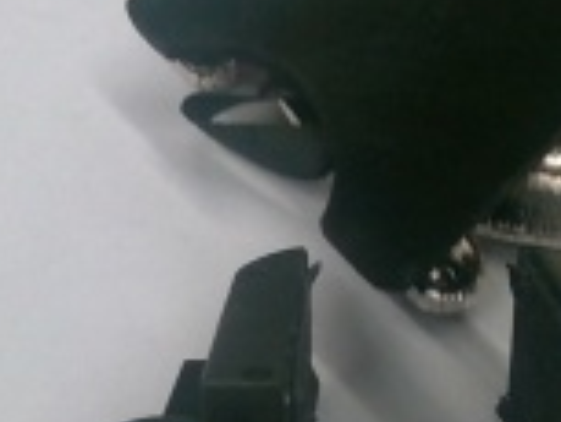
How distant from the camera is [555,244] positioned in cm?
11.9

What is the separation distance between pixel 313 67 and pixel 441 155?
0.026 m

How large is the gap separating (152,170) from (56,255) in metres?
0.021

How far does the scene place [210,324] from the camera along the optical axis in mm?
120

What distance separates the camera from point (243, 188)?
0.132 meters

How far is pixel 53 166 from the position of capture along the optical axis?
13.9cm

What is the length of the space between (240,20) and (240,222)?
35 mm

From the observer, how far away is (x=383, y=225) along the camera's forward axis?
11.9 cm

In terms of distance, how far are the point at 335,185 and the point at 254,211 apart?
0.046ft

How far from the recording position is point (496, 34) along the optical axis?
5.24 inches

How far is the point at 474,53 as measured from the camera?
0.432 ft

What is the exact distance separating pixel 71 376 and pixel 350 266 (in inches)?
1.75

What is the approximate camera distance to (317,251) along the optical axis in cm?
12.4

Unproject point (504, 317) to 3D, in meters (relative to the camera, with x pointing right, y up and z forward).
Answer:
(0.033, -0.016, 0.115)

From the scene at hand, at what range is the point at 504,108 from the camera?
126 millimetres

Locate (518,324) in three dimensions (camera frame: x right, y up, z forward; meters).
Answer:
(0.029, -0.014, 0.094)

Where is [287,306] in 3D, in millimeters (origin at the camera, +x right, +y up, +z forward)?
(1, -10, 84)
